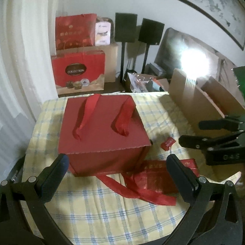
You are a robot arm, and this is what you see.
Question: I need to know which is nearer the camera, the flat bag at 156,179 or the checked cloth at 99,217.
Answer: The checked cloth.

Question: I need to know which is nearer the camera, the red box at 99,132 or the surface at 141,66.
Answer: The red box at 99,132.

Question: I need to know which is nearer the camera, the surface at 124,211 or the surface at 121,182.
Answer: The surface at 124,211.

Question: I need to know which is nearer the camera, the surface at 27,129 or the surface at 190,171.
Answer: The surface at 190,171.

Question: I need to know which is nearer the camera, the surface at 173,87 or the surface at 208,171.
Answer: The surface at 208,171.

